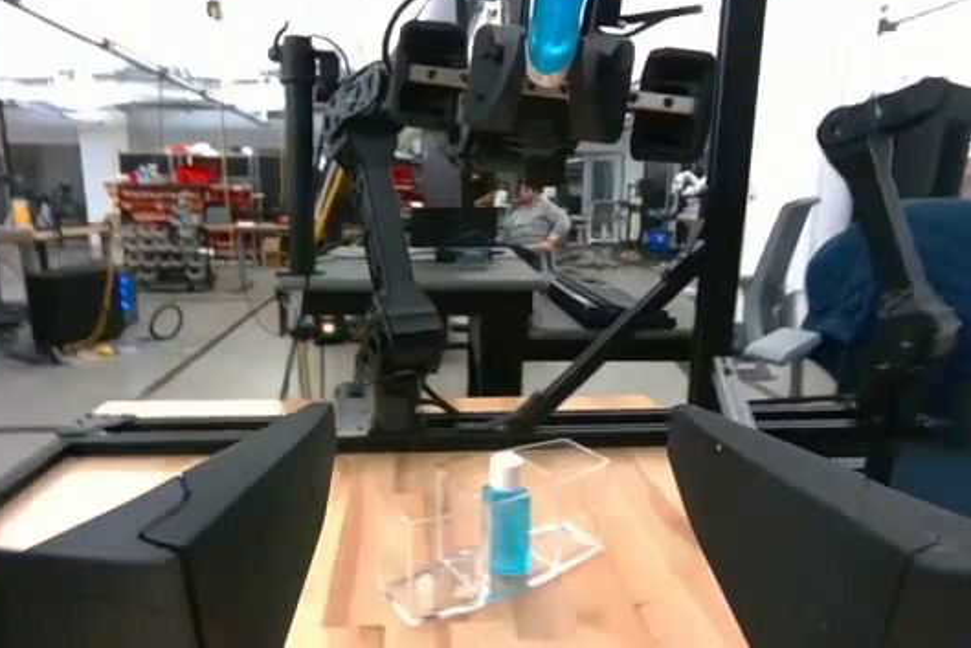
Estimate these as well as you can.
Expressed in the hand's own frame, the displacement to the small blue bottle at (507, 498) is 1.2 inches to the right, 8.3 inches down and 10.4 inches forward.
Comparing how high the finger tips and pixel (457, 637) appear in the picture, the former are higher.
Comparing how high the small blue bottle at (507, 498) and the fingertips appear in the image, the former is lower.
